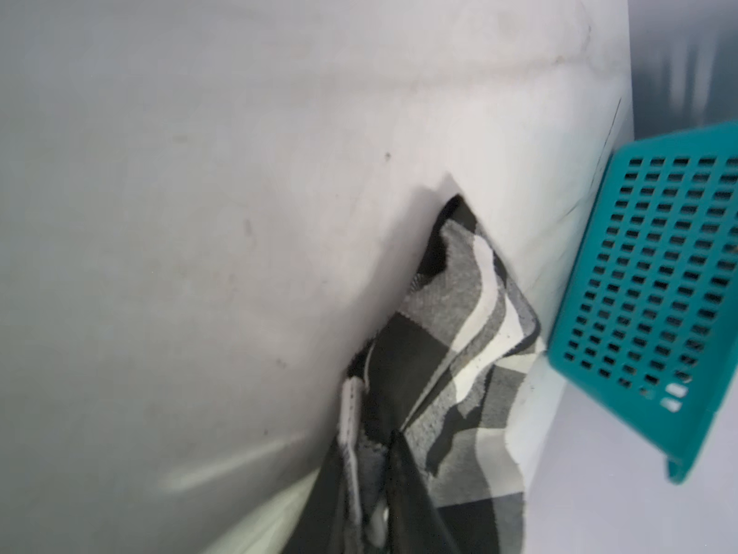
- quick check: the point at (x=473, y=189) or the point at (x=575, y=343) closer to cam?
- The closer one is the point at (x=473, y=189).
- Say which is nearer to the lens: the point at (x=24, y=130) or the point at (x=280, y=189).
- The point at (x=24, y=130) is closer to the camera.
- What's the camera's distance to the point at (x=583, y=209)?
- The depth is 0.251 meters.
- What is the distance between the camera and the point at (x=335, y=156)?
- That's 0.069 meters.
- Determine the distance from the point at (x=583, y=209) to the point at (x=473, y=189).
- My estimate is 0.194 meters.
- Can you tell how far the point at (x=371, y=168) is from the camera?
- The camera is 0.077 meters from the point at (x=371, y=168).
